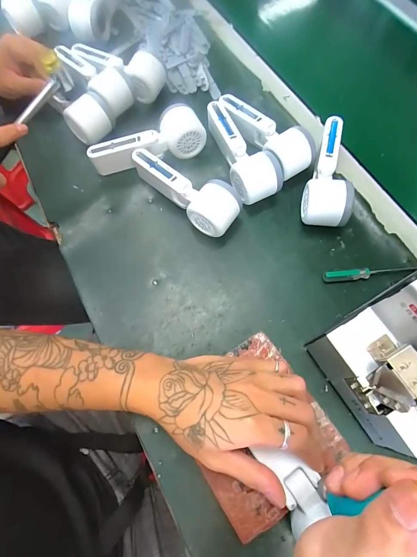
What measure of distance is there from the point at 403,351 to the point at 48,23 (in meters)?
0.800

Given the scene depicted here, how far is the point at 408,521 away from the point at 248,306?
0.880ft

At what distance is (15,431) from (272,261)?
40.6 cm

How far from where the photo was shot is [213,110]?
45.1 centimetres

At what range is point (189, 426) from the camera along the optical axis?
0.255m

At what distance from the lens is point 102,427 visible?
19.35 inches

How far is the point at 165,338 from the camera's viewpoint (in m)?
0.378

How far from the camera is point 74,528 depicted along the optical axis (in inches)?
13.49

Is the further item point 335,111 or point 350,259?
point 335,111

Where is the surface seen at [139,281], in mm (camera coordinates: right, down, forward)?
(-92, 4, 407)

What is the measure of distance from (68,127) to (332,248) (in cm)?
44.5

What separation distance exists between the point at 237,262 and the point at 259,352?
0.134 m

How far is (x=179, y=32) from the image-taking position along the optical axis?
553mm

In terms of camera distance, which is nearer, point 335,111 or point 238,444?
point 238,444

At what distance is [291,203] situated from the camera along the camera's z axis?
439mm

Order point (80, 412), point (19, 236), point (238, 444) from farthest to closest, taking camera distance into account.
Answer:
point (19, 236) → point (80, 412) → point (238, 444)

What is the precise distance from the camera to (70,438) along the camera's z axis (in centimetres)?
44.0

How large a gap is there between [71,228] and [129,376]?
247 mm

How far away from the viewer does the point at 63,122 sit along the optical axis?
1.598 ft

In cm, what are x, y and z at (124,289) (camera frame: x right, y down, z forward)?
(-11.1, 1.4, 40.5)

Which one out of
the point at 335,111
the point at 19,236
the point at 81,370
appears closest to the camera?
the point at 81,370

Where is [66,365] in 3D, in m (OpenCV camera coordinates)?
(-0.133, 0.082, 0.286)

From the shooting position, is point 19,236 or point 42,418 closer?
point 42,418
